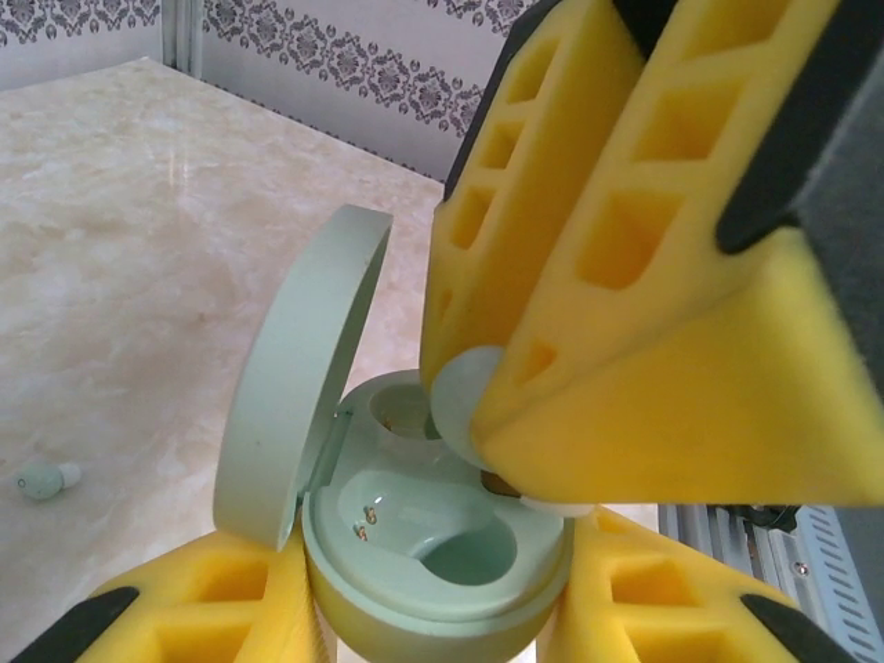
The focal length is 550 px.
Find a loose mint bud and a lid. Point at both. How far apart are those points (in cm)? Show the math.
Loose mint bud: at (42, 478), depth ≈ 26.7 cm
Lid: at (297, 373), depth ≈ 6.3 cm
Gap across the image ≈ 19.1 cm
Depth gap = 26.7 − 6.3 = 20.4 cm
Distance = √(gap across the image² + depth gap²) = √(19.1² + 20.4²) = 27.9 cm
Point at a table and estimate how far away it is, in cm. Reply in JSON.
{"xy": [138, 249], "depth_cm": 43.0}
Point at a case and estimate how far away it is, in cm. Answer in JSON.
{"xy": [415, 567], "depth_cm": 6.7}
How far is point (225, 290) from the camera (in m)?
0.42
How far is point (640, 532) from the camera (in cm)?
7.6
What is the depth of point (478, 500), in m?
0.08
